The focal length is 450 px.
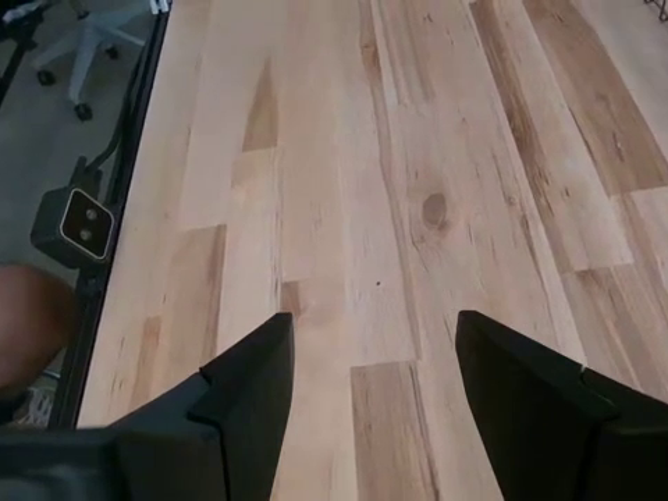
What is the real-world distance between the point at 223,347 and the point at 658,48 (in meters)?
0.39

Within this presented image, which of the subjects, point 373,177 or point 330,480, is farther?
point 373,177

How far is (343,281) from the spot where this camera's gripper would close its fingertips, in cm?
18.9

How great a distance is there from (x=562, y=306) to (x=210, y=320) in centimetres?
22.2

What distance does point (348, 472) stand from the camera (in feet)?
0.79

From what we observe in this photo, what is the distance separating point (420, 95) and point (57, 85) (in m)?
2.25

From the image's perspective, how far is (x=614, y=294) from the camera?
25.6 centimetres

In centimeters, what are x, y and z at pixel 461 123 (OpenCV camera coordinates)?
(9.7, -9.7, 34.3)

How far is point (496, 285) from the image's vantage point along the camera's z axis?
0.27m

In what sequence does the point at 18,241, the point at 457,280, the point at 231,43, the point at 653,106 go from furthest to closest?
the point at 18,241 > the point at 231,43 > the point at 653,106 > the point at 457,280

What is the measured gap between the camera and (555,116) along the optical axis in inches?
12.89

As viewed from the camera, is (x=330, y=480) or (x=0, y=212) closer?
(x=330, y=480)

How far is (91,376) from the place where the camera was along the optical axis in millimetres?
304

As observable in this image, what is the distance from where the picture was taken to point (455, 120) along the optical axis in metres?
0.35

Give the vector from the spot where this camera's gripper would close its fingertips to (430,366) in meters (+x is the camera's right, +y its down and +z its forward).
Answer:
(0.044, 0.048, 0.150)

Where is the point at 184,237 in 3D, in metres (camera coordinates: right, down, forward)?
(-0.114, -0.010, 0.346)

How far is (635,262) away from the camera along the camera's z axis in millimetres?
262

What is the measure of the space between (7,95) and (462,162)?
2522 millimetres

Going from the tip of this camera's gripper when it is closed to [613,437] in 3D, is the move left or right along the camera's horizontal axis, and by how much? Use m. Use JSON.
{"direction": "right", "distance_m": 0.022}

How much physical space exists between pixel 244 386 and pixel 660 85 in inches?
15.03

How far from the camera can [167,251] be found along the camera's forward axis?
1.124 ft

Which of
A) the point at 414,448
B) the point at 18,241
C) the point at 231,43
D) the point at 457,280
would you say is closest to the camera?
the point at 414,448

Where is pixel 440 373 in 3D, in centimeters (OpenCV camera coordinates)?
(6.1, 7.0, 25.6)

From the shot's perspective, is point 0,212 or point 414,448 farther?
point 0,212

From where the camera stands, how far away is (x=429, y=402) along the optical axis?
24.9 centimetres

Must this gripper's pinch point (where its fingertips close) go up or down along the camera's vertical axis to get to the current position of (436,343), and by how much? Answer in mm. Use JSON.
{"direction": "down", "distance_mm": 36}

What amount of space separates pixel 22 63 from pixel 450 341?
2738 mm
